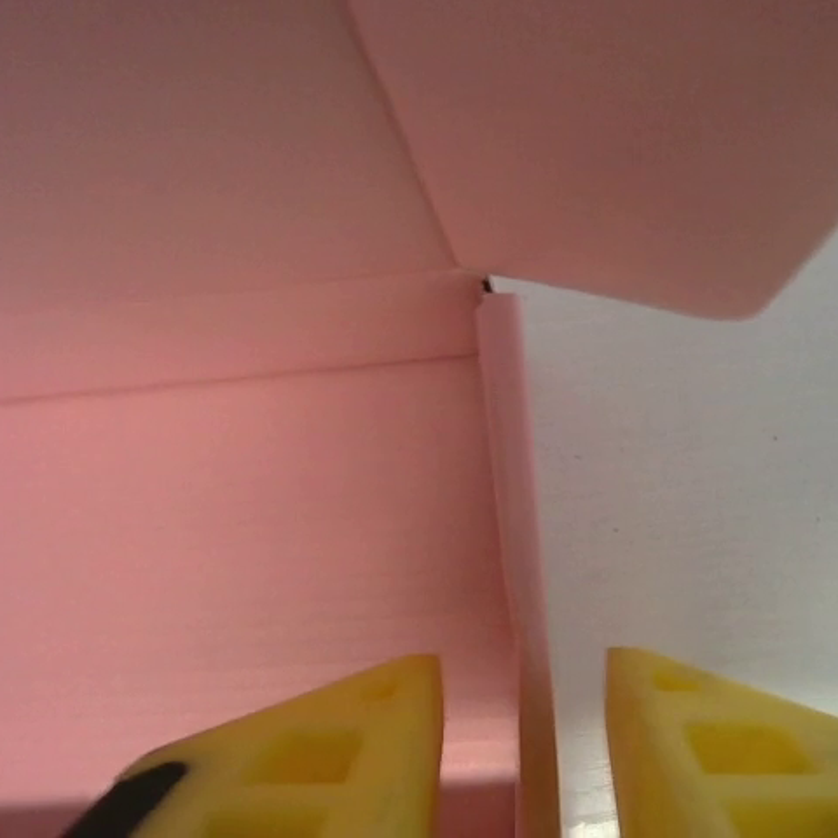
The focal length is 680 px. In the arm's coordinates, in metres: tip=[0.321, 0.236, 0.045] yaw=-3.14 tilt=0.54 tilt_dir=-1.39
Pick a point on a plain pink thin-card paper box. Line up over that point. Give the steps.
Plain pink thin-card paper box: at (212, 526)
Where the gripper would land: (533, 631)
Error right in the image ≈ -0.059 m
Error up in the image ≈ 0.018 m
Image right, in the arm's axes = (cos(yaw), sin(yaw)) = (cos(-3.14), sin(-3.14)) = (-1.000, -0.002)
Image up, in the arm's axes = (-sin(yaw), cos(yaw)) = (0.002, -1.000)
Move = error right × image right + error up × image up = -0.059 × (-1.000, -0.002) + 0.018 × (0.002, -1.000) = (0.059, -0.018) m
Target = tip + move = (0.321, 0.236) + (0.059, -0.018) = (0.380, 0.218) m
Distance to move = √(0.059² + (-0.018)²) = 0.062 m
Lined up to begin with (within 0.02 m)? 0.062 ≥ 0.02, so no
